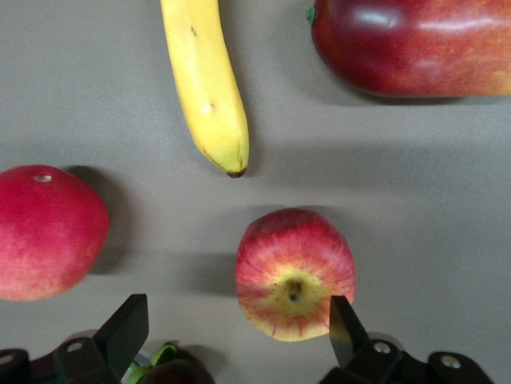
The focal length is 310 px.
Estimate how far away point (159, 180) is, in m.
0.215
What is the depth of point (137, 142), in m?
0.211
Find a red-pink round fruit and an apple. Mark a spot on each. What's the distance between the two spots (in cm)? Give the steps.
Red-pink round fruit: pixel (48, 232), depth ≈ 16.2 cm
Apple: pixel (295, 273), depth ≈ 15.7 cm
Offset across the image ≈ 13.2 cm
Depth offset = 16.2 - 15.7 = 0.5 cm
Straight-line distance = √(offset across the image² + depth offset²) = √(13.2² + 0.5²) = 13.2 cm
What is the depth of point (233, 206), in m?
0.215
